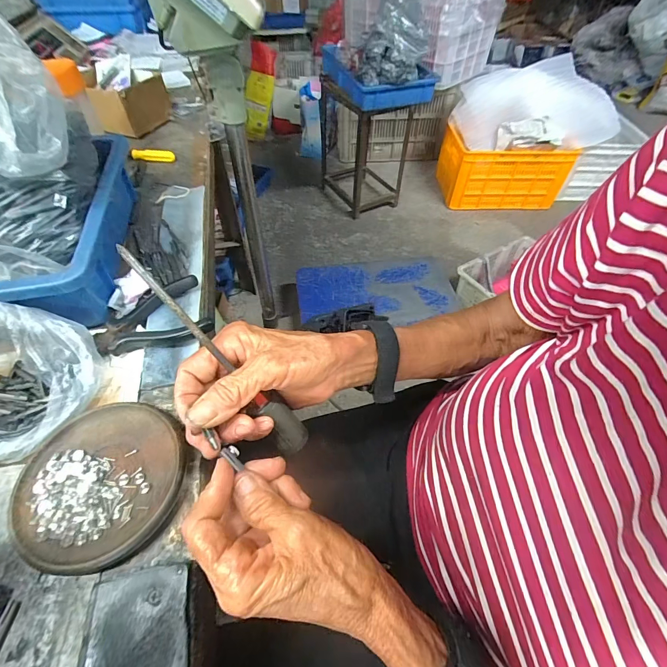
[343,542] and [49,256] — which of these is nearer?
[343,542]

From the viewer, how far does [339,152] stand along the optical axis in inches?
75.75

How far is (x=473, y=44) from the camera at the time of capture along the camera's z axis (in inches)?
57.52

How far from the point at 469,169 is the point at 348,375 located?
1492 millimetres

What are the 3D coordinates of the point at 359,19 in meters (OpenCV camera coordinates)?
(0.118, -1.421, 1.608)

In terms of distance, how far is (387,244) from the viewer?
147.7cm

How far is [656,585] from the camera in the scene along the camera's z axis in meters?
0.159

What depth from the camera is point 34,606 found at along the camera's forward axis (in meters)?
0.220

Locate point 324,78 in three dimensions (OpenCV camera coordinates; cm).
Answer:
(-3.1, -94.1, 131.1)

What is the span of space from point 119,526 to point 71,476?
55 mm

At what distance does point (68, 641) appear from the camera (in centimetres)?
20.9

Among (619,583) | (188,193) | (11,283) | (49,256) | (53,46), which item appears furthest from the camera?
(53,46)

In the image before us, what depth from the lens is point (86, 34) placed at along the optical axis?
1000 mm

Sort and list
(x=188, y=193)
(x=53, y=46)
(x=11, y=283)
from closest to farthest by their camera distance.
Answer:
1. (x=11, y=283)
2. (x=188, y=193)
3. (x=53, y=46)

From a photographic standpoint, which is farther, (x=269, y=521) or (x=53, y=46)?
(x=53, y=46)

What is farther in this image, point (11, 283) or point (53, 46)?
point (53, 46)

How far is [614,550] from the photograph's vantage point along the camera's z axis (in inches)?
6.99

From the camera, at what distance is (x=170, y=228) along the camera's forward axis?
44.9cm

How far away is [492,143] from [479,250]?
1.612ft

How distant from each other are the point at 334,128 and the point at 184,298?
1.805 m

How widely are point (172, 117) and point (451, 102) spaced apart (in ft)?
5.025

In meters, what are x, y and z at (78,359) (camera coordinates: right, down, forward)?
(-0.222, 0.022, 0.309)

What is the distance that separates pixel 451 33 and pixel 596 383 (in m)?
1.676
